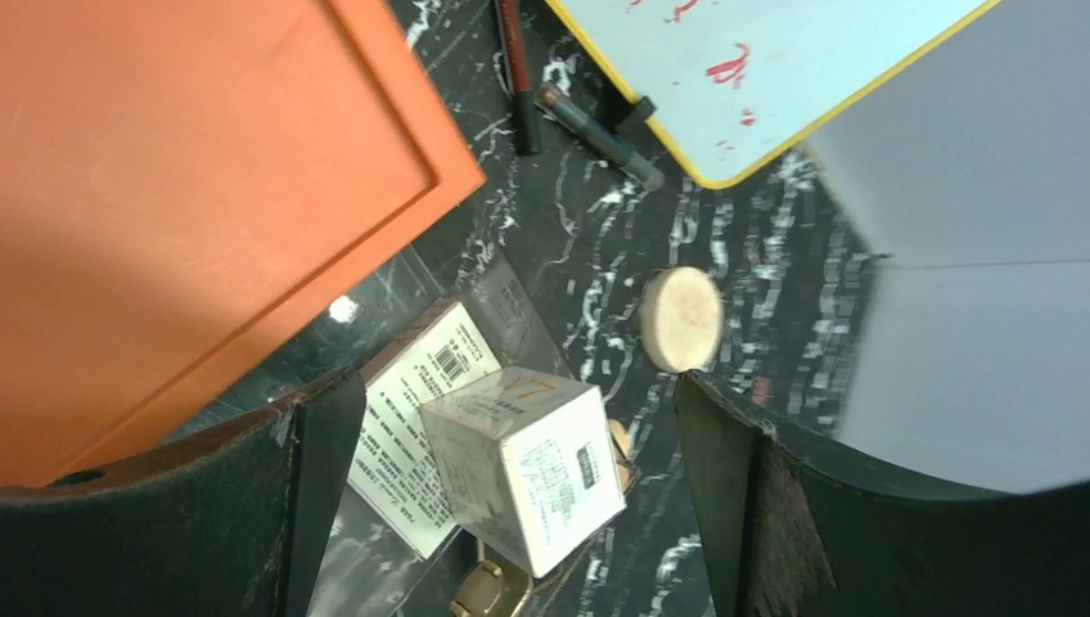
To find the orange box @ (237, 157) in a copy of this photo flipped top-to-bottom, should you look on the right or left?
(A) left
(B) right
(A) left
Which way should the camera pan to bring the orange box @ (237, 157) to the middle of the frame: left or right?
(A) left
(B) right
(A) left
